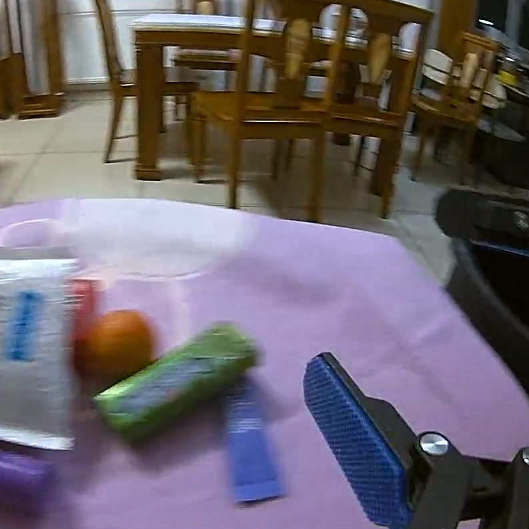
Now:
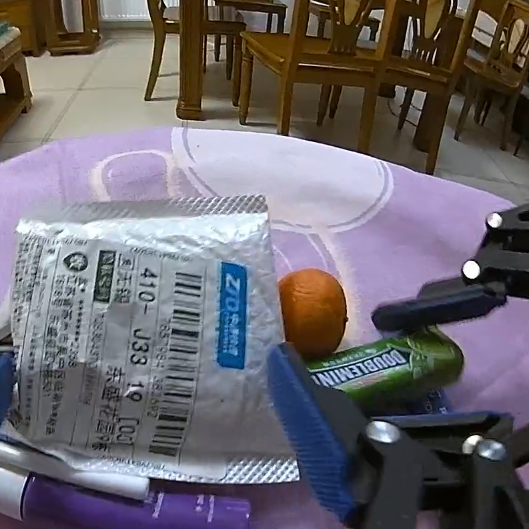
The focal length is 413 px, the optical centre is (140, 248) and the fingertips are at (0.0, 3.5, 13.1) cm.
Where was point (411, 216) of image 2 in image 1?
[261, 259]
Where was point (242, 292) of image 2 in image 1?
[32, 310]
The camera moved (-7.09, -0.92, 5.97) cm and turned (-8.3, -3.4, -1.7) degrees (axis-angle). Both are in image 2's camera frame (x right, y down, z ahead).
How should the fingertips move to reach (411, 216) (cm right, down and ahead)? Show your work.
Match in image 1: (261, 259)
Lens distortion: too large to triangulate
Estimated depth ≈ 22.8 cm
Right of the camera ≈ 17.8 cm
Down from the camera ≈ -2.1 cm
Offset = (right, down, depth) - fingertips = (17.8, -2.1, 22.8) - (0.0, 3.5, 13.1) = (17.8, -5.6, 9.7) cm
Between the fingers? no
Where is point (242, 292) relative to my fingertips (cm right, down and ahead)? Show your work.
Match in image 1: (32, 310)
Lens distortion: small
Corrected for the turn = (32, 310) rotated by (8.3, 3.4, 1.7) degrees = (58, 246)
Shift in x = 58 - 242 = -184 px
Pixels from centre = 58 - 140 = -82 px
Depth = (focal length * move right - pixels from centre * move ahead) / shift = (413 * (-7.09) - (-82) * 5.97) / (-184) = (-2928.17 - (-489.54)) / (-184) = -2438.63 / (-184) = 13.3 cm
Right of the camera = (x - centre x) * depth / focal length = (242 - 140) * 13.3 / 413 = 3.3 cm
Down from the camera = (y - centre y) * depth / focal length = (292 - 248) * 13.3 / 413 = 1.4 cm
Offset = (right, down, depth) - fingertips = (3.3, 1.4, 13.3) - (0.0, 3.5, 13.1) = (3.3, -2.1, 0.2) cm
Between the fingers? no
